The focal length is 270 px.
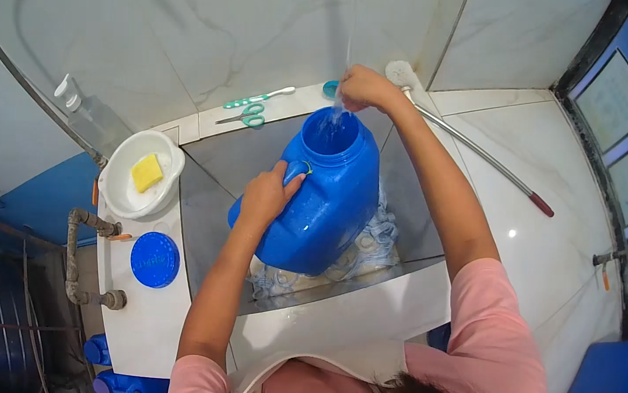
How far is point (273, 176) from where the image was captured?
0.432 meters

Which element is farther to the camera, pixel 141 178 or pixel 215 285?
pixel 141 178

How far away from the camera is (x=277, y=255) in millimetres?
485

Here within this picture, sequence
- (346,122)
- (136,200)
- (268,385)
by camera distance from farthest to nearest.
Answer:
(136,200) > (346,122) > (268,385)

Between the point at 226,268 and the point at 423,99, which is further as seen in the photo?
the point at 423,99

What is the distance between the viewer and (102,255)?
19.32 inches

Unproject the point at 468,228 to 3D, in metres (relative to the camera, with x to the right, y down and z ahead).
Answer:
(0.187, 0.040, 0.286)

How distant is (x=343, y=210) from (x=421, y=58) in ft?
1.431

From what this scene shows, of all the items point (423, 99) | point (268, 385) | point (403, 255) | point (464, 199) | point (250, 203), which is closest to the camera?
point (268, 385)

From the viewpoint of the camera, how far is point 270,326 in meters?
0.458

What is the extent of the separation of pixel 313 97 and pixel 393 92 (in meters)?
0.340

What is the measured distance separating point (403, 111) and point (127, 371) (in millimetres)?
712

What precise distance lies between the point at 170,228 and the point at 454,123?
28.28 inches

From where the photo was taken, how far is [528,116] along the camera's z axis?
0.609 metres

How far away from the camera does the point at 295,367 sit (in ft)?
0.973

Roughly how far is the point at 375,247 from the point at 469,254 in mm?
641

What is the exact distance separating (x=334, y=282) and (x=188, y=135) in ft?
2.076

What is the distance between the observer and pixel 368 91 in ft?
1.082

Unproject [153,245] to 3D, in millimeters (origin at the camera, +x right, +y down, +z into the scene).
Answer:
(-331, 106, 482)

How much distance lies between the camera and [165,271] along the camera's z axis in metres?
0.470

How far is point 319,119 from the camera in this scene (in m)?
0.480

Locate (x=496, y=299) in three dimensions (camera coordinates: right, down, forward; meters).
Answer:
(0.177, 0.101, 0.204)

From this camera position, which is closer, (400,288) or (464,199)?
(464,199)
